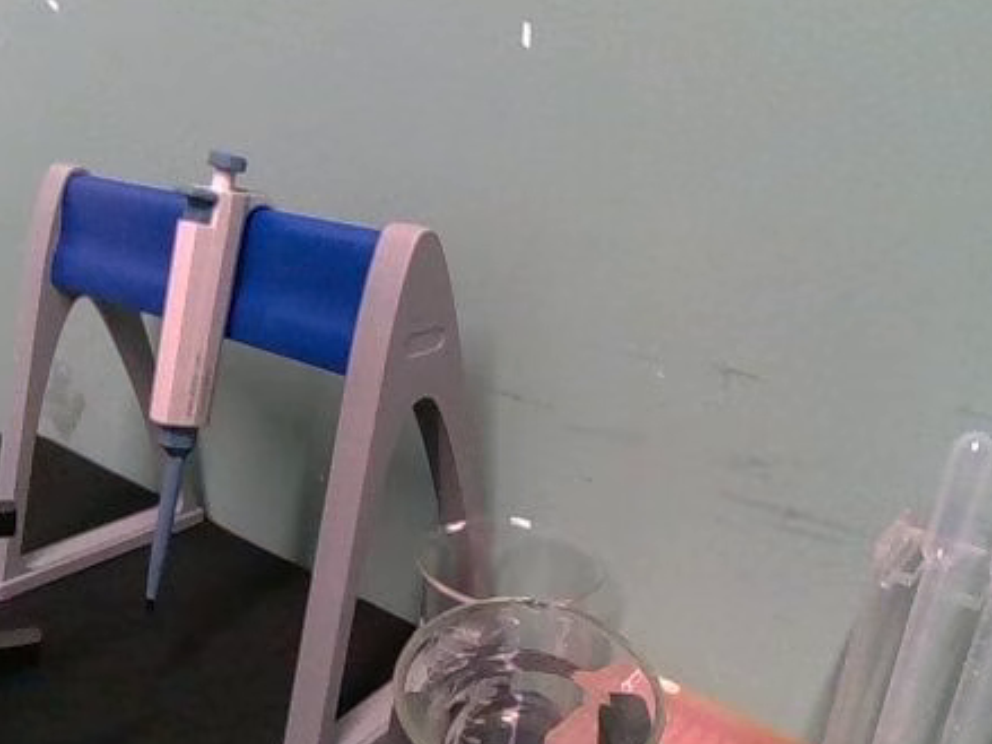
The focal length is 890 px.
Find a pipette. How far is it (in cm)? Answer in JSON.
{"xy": [209, 231], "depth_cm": 42.8}
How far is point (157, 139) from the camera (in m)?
0.619
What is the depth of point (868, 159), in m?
0.351
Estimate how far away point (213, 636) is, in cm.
55.8
